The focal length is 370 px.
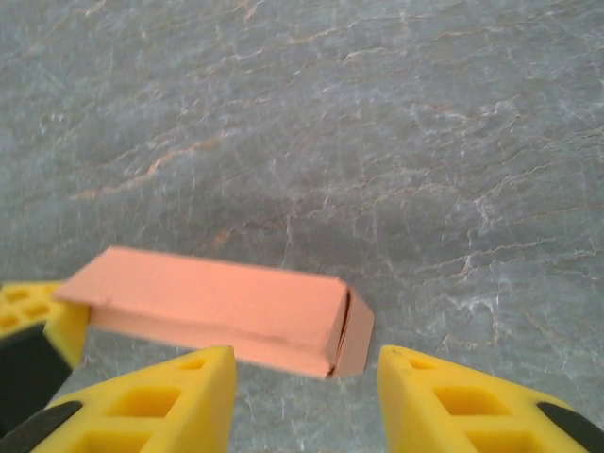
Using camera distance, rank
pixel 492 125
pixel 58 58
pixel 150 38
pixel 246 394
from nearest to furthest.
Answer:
pixel 246 394 < pixel 492 125 < pixel 150 38 < pixel 58 58

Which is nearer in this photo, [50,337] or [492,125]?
[50,337]

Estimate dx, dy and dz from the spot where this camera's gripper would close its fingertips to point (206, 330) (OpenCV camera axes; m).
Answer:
(-0.045, 0.013, 0.073)

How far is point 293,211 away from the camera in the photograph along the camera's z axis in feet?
1.01

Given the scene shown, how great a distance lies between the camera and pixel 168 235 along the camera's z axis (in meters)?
0.33

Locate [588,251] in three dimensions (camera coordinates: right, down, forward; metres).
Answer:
(0.187, 0.019, 0.242)

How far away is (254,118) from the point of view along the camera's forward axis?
35.2cm

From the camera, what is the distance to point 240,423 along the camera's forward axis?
26.2 cm

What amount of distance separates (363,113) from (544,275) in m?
0.19

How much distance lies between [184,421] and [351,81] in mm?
328

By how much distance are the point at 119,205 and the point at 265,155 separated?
15.5 centimetres

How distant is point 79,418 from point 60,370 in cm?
15.3

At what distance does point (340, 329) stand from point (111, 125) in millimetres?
361

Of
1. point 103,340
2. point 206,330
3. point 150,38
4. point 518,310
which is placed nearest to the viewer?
point 206,330

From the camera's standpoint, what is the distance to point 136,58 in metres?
0.43

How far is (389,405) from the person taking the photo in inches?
3.33

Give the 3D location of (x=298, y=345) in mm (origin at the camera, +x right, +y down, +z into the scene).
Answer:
(-3, 50, 152)

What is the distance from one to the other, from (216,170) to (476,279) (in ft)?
0.78

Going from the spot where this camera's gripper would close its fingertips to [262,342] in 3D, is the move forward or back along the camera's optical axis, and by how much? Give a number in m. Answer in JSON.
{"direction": "forward", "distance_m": 0.064}

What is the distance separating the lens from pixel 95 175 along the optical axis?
38.2 cm

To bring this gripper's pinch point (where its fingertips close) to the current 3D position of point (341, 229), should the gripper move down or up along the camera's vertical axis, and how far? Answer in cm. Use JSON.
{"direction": "up", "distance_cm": 3.0}

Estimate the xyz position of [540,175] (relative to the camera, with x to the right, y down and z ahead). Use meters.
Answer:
(0.171, -0.035, 0.266)

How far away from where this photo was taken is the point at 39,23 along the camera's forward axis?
19.99 inches

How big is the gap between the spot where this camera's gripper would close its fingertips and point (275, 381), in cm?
19.1

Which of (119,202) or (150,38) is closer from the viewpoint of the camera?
(119,202)

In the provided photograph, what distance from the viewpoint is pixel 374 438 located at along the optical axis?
238 millimetres

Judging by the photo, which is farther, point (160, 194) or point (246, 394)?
point (160, 194)
